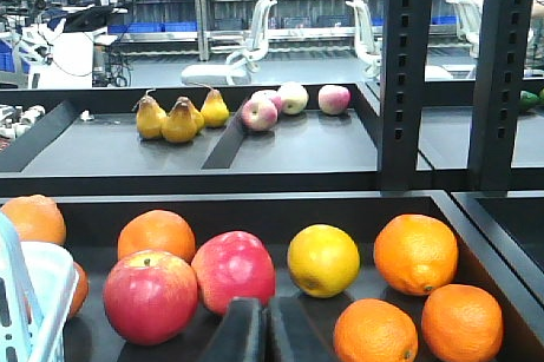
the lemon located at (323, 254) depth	25.8 in
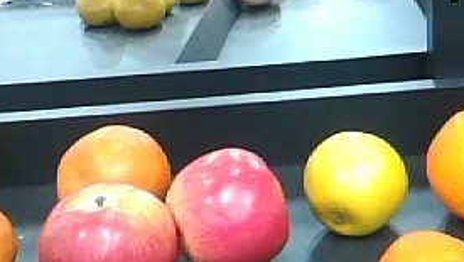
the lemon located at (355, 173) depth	25.9 in
